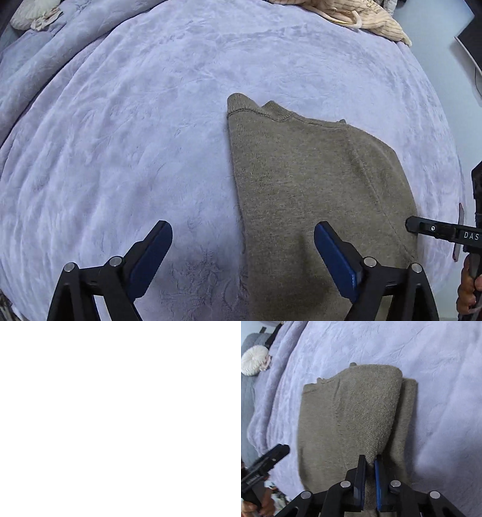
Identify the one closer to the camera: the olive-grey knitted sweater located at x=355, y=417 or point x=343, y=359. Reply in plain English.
The olive-grey knitted sweater located at x=355, y=417, by the look of it.
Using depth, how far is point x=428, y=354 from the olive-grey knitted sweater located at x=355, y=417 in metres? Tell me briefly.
Estimated: 0.125 m.
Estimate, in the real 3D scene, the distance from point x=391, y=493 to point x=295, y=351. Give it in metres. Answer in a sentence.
That's roughly 0.602 m.
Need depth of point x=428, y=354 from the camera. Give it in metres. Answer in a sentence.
I'd estimate 0.137 m.
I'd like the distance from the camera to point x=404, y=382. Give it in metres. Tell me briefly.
0.139 m.
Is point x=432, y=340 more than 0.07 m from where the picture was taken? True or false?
true
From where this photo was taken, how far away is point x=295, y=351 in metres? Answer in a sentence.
Its depth is about 0.454 m.
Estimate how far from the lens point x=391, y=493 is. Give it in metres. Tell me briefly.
0.070 m from the camera.
